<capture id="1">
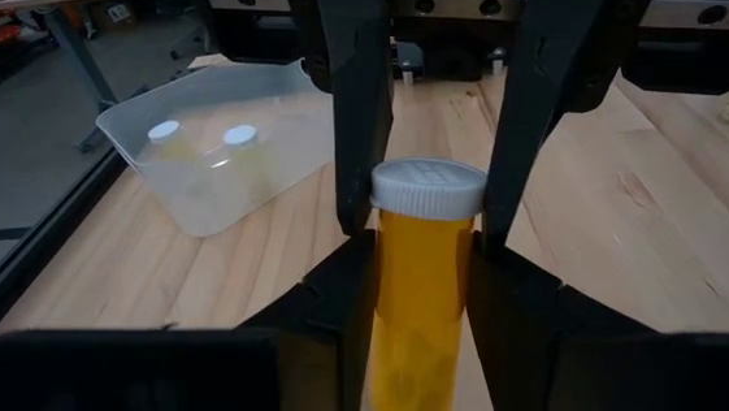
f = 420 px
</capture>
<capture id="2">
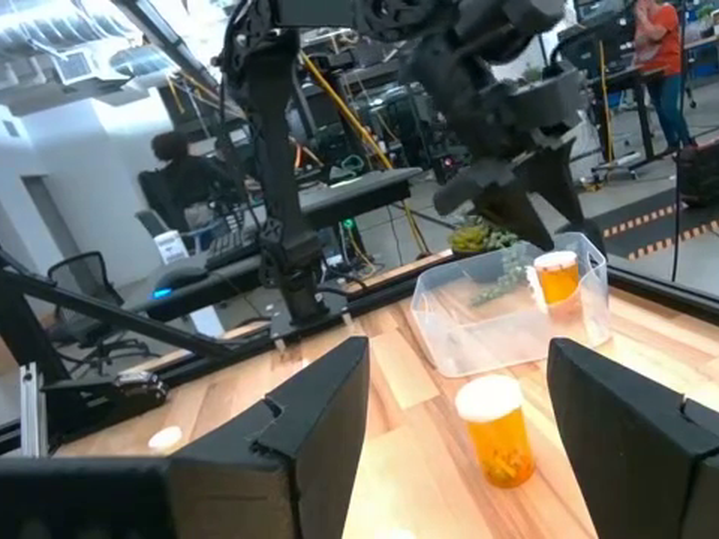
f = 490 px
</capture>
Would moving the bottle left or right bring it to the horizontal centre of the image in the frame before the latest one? Right
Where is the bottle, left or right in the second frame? Right
